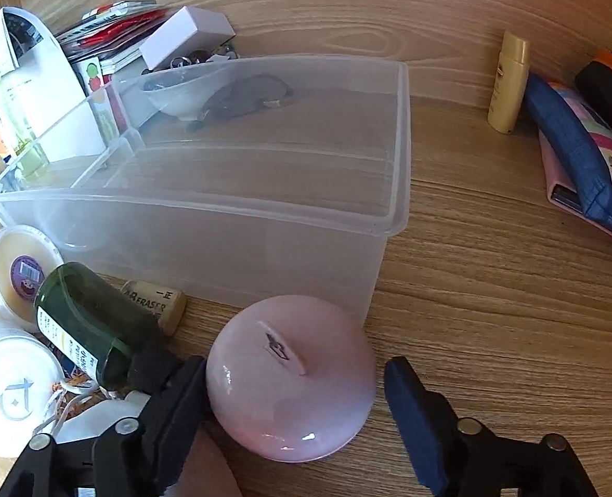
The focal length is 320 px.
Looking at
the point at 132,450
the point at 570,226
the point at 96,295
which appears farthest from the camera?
the point at 570,226

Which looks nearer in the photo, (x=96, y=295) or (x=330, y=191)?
(x=96, y=295)

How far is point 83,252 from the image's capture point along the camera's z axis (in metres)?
0.157

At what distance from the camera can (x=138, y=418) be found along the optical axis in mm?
67

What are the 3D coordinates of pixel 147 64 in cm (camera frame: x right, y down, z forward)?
(-15.6, -19.2, 25.9)

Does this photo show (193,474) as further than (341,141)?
No

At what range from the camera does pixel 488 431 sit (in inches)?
2.53

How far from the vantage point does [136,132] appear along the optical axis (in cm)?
27.1

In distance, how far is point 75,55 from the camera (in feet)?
0.698

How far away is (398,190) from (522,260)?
0.124m

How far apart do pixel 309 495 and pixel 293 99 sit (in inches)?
9.31

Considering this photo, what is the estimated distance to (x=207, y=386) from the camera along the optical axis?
0.095m

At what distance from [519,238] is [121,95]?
33.9 centimetres

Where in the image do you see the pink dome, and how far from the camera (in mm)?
(291, 379), 88 mm

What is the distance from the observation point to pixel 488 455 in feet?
0.181

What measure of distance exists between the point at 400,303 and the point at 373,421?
59 mm

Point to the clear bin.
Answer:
(249,229)

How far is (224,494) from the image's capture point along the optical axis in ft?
0.269

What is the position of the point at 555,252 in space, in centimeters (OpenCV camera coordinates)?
(16.1, -0.2, 16.2)
